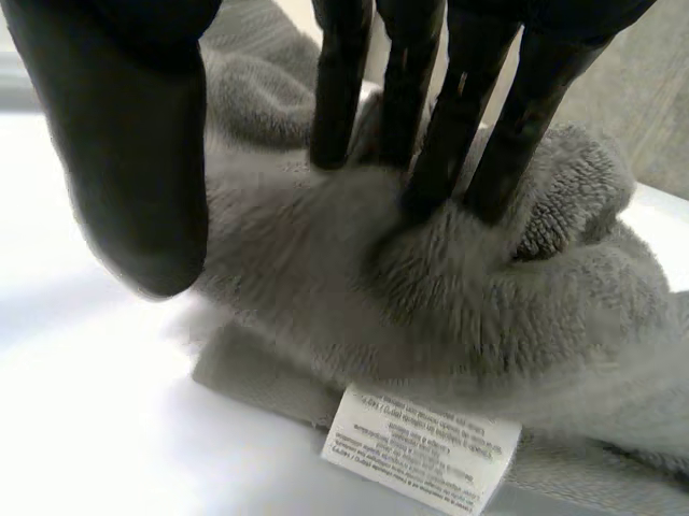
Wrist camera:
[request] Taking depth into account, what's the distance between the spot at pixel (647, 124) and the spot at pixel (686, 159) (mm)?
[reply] 70
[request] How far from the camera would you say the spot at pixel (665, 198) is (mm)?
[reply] 571
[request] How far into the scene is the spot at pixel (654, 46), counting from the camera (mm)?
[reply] 574
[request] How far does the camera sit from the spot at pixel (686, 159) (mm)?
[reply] 573
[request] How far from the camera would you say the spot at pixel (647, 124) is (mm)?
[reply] 596
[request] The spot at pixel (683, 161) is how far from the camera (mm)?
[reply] 576
